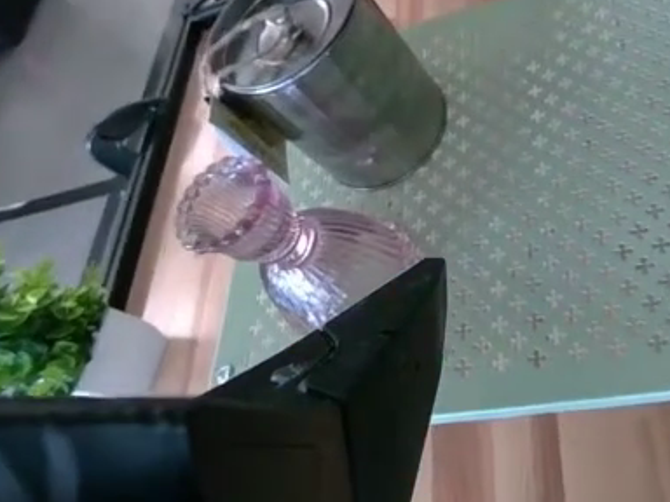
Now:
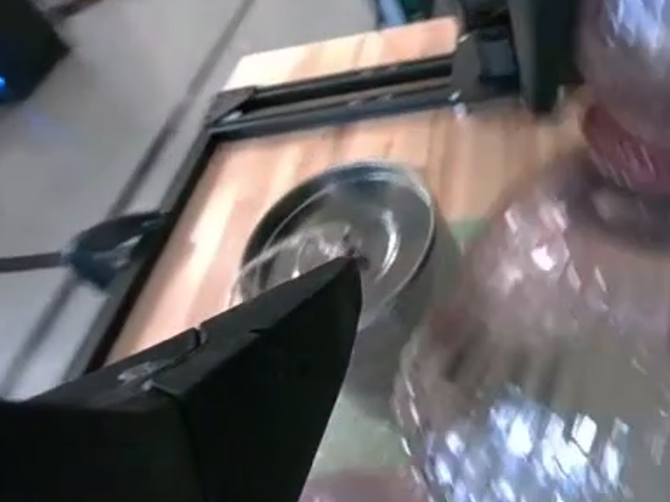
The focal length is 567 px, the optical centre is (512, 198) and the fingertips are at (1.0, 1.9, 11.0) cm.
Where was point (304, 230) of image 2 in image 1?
[252, 17]
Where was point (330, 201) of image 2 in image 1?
out of view
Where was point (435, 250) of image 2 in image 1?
[355, 11]
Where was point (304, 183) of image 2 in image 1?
out of view
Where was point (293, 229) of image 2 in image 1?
[246, 19]
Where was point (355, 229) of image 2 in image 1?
[294, 8]
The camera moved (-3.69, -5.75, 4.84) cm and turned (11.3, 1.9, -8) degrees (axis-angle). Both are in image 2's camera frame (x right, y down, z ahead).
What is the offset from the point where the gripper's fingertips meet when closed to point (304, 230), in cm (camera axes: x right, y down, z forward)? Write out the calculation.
In image 1: (252, 17)
Lens distortion: small
With the camera's turn undone = (252, 17) rotated by (-11.3, -1.9, 8) degrees = (261, 98)
Disparity in y = 98 − 230 = -132 px
Pixels from centre = 98 − 198 = -100 px
Depth = (focal length × move down − pixels from centre × move ahead) / disparity = (567 × (-5.75) − (-100) × 4.84) / (-132) = (-3260.25 − (-484)) / (-132) = -2776.25 / (-132) = 21.0 cm
Right of the camera = (x − centre x) × depth / focal length = (304 − 512) × 21.0 / 567 = -7.7 cm
Down from the camera = (y − centre y) × depth / focal length = (230 − 198) × 21.0 / 567 = 1.2 cm
From the fingertips = (right, down, depth) − fingertips = (-7.7, 1.2, 21.0) − (1.0, 1.9, 11.0) = (-8.7, -0.7, 10.0) cm
Between the fingers? no
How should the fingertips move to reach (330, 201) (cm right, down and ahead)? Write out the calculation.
In image 1: out of view, so can't triangulate
Depth ≈ 22.1 cm
Right of the camera = (x − centre x) × depth / focal length = (330 − 512) × 22.1 / 567 = -7.1 cm
Down from the camera = (y − centre y) × depth / focal length = (201 − 198) × 22.1 / 567 = 0.1 cm
From the fingertips = (right, down, depth) − fingertips = (-7.1, 0.1, 22.1) − (1.0, 1.9, 11.0) = (-8.1, -1.8, 11.1) cm
Between the fingers? no
